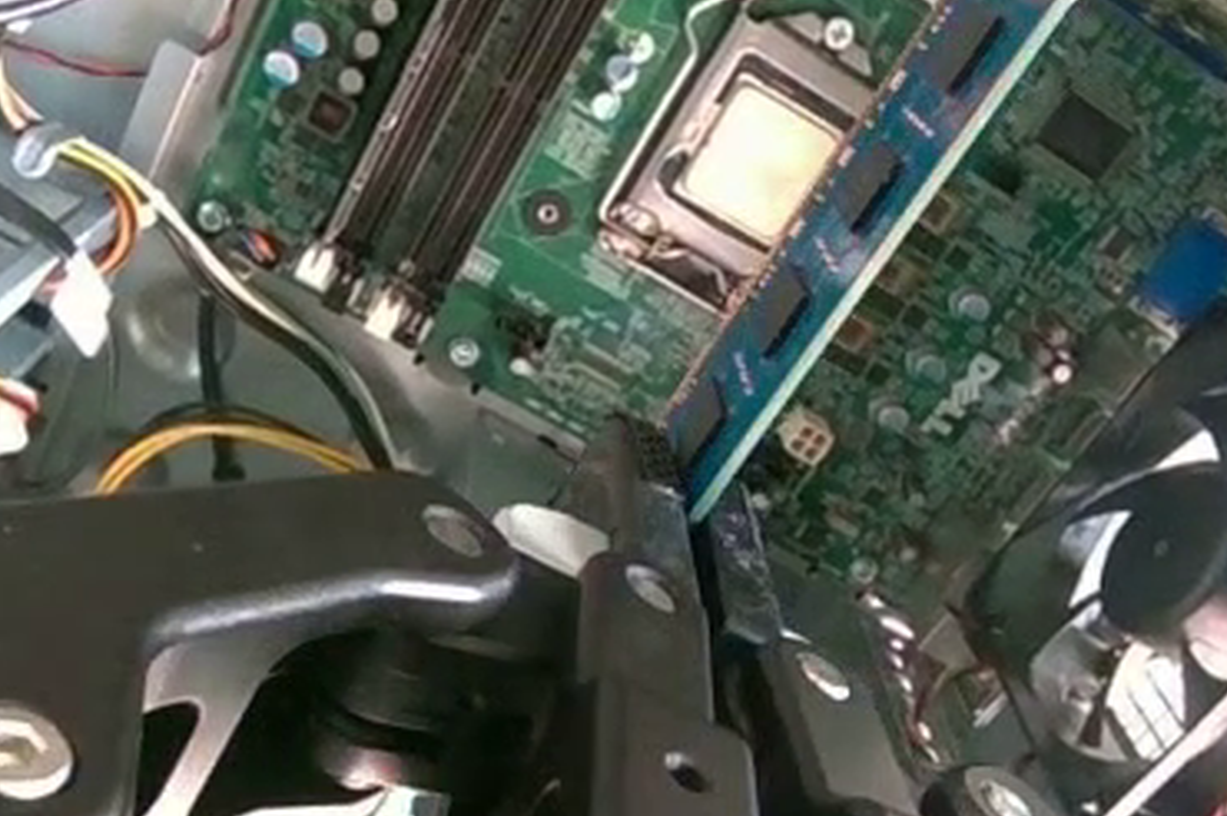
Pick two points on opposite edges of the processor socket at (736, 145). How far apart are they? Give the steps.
Actual span ≈ 7.0 cm
Opposite edges: (653, 274), (817, 21)
Apparent span = √((817 − 653)² + (274 − 21)²) = 302 px
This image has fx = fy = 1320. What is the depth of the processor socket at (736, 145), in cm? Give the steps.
Distance = focal length × actual span / apparent span = 1320 × 7.0 / 302 = 30.6 cm
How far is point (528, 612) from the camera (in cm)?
12.2
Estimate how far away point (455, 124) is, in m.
0.317
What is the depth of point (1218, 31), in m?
0.258
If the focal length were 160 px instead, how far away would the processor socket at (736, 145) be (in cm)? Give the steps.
Distance = focal length × actual span / apparent span = 160 × 7.0 / 302 = 3.7 cm
